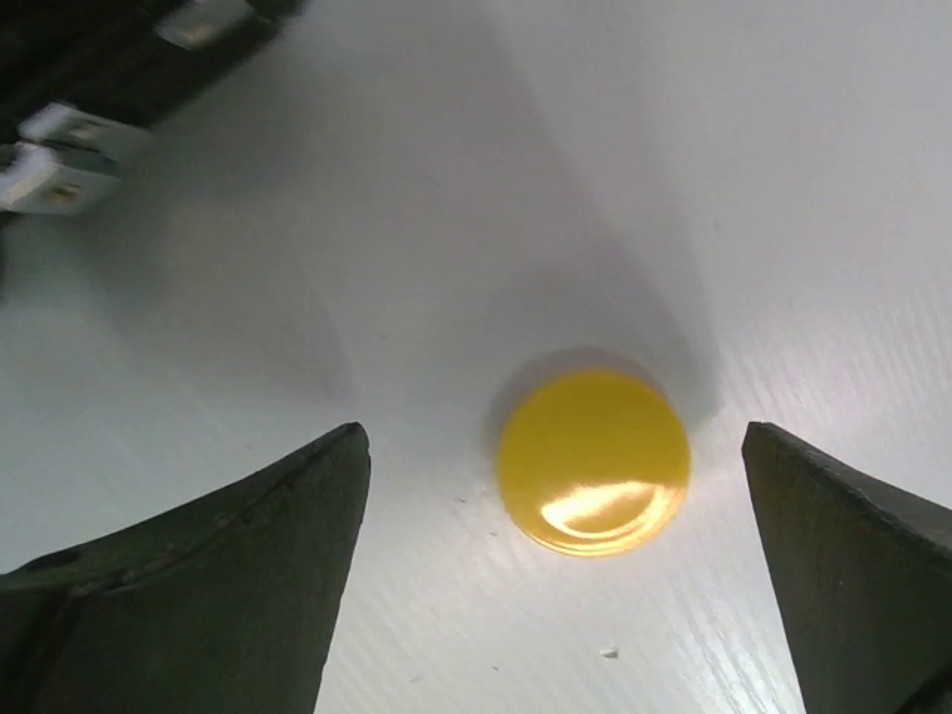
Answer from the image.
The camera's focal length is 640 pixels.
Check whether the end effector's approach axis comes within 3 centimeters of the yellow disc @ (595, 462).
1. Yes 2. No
1.
